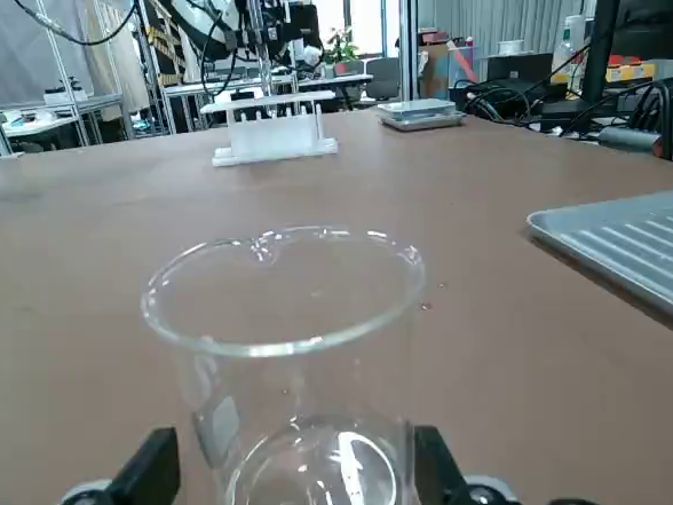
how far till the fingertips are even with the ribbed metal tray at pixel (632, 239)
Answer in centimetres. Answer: 19.3 cm.
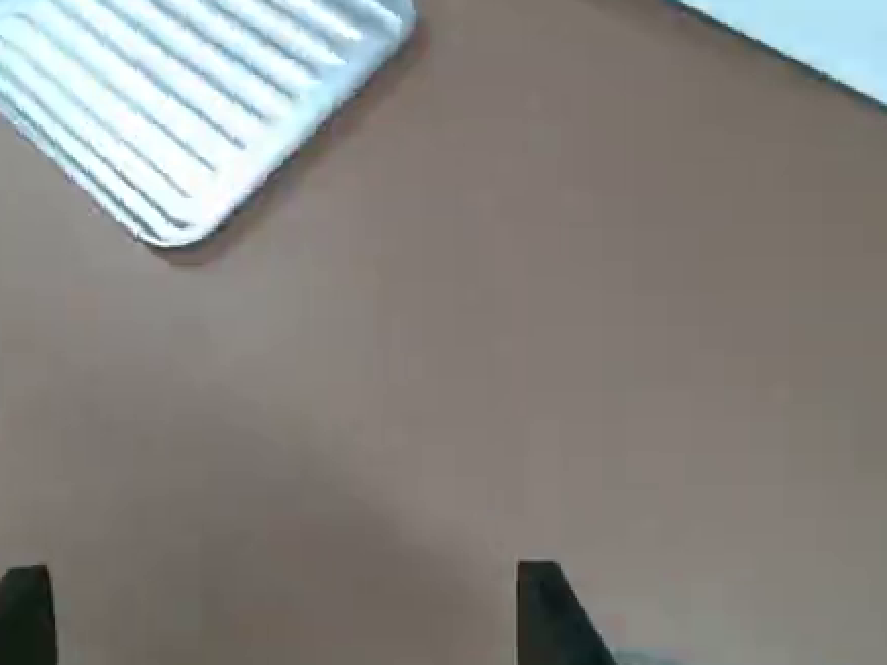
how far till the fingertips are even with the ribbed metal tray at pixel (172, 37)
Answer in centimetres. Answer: 33.7 cm.
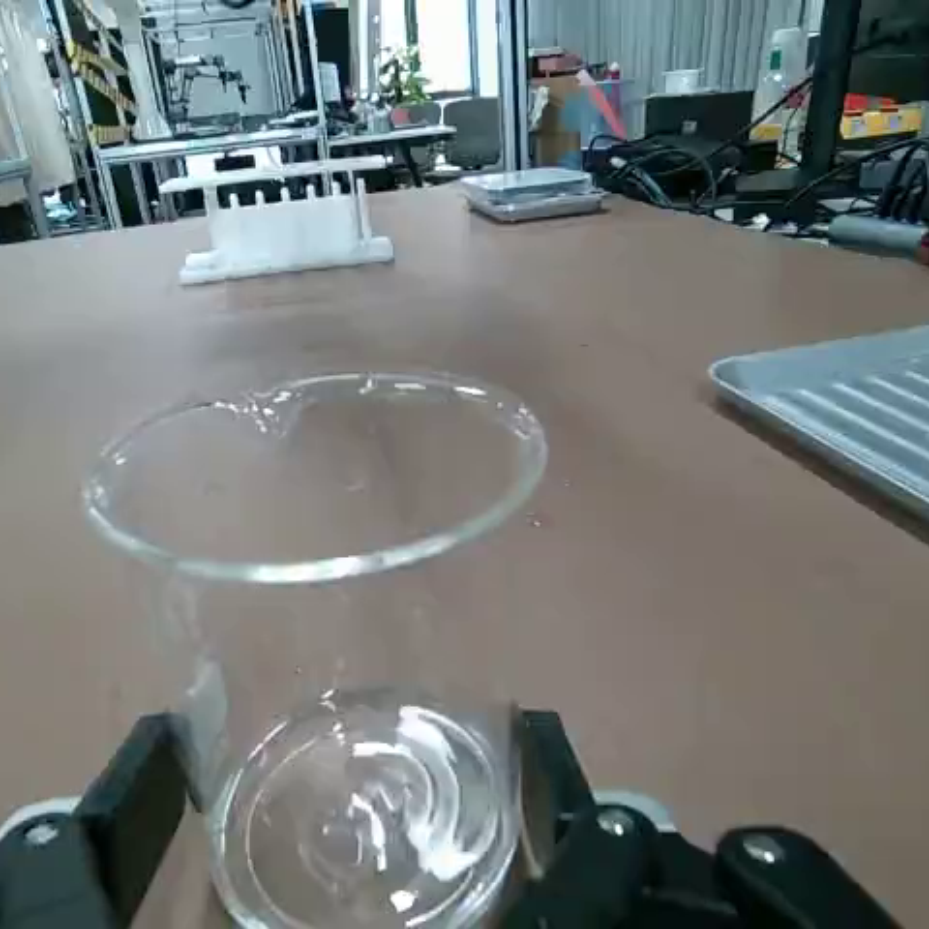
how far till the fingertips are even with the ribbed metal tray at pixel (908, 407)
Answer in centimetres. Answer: 19.2 cm.
